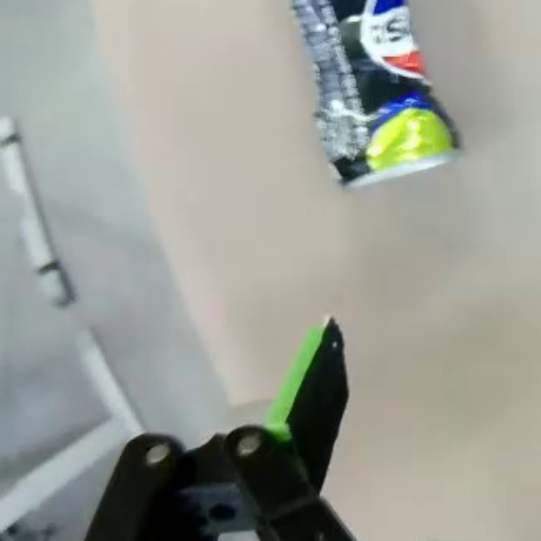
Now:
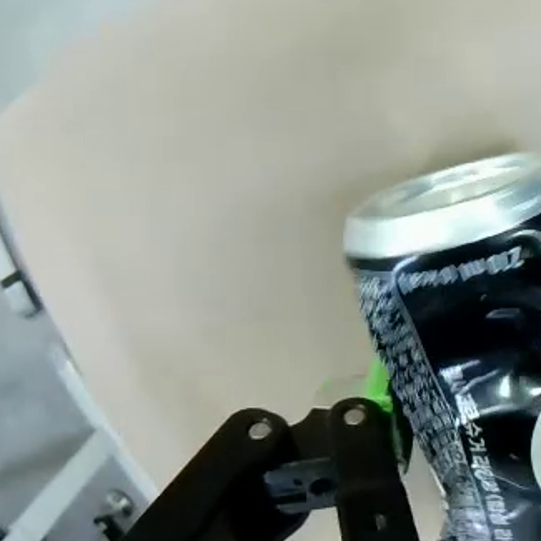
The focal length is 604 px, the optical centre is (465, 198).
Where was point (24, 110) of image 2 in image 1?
out of view
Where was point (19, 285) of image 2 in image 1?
[55, 273]
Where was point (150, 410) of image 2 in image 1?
[152, 116]
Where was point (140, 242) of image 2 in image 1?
[170, 2]
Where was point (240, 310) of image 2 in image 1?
[219, 35]
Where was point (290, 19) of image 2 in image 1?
out of view
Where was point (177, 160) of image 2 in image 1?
out of view
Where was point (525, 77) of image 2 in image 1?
out of view
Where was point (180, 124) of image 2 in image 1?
out of view
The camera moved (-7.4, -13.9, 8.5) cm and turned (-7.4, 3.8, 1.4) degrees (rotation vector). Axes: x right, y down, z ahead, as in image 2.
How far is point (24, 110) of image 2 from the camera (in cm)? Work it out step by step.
Match in image 1: out of view, so can't triangulate
Depth ~ 14.7 cm
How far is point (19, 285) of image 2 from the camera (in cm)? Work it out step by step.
Match in image 1: (55, 273)
Lens distortion: too large to triangulate
Depth ~ 108.0 cm
